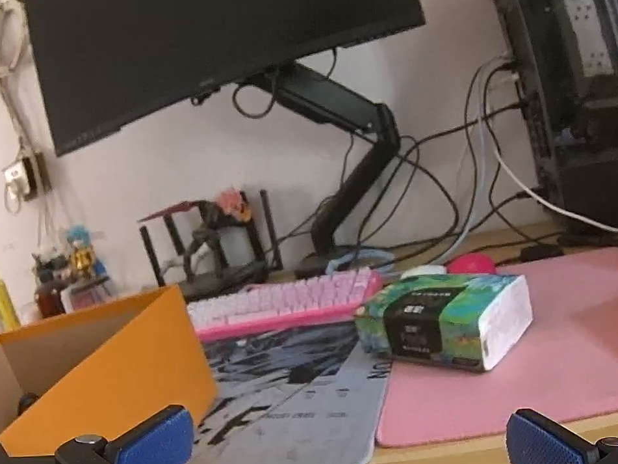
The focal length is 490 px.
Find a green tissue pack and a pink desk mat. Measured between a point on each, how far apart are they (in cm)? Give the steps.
Green tissue pack: at (447, 327), depth ≈ 37.5 cm
Pink desk mat: at (558, 366), depth ≈ 34.9 cm
Gap in the image plane ≈ 8.9 cm
Depth gap = 37.5 - 34.9 = 2.6 cm
Straight-line distance = √(gap in the image plane² + depth gap²) = √(8.9² + 2.6²) = 9.3 cm
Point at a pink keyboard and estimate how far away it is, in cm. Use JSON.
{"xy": [285, 301], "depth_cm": 62.9}
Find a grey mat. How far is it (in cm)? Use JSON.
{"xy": [290, 412], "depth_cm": 39.5}
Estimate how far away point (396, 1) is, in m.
0.521
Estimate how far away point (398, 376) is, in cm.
40.5
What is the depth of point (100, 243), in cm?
99.0
